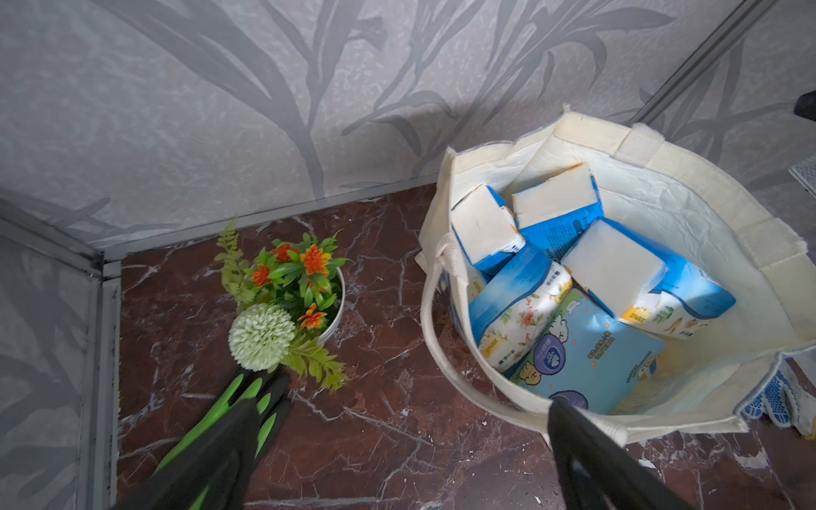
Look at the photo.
Tell me how wide the blue-and-white tissue pack at 650,287 is. Measure in cm.
roughly 8 centimeters

Calculate the distance from the blue-and-white tissue pack at 650,287 to the bag handle at 449,261. Measure in cm.
roughly 19 centimeters

